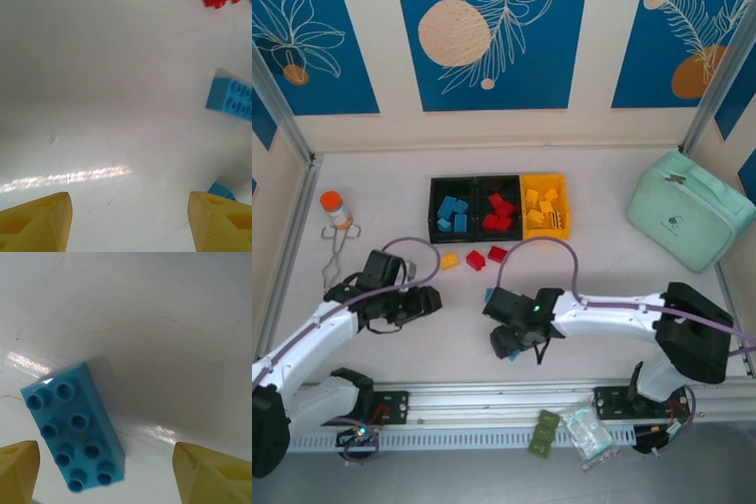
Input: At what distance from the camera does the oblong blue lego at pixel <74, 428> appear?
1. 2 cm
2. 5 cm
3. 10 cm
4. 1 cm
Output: 3
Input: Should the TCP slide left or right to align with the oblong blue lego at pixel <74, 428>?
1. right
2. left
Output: 2
